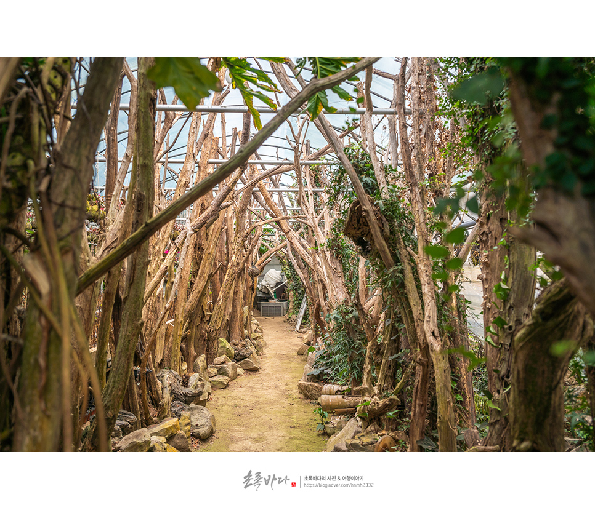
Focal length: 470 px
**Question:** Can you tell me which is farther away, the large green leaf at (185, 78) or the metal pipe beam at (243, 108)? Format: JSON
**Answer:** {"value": "metal pipe beam"}

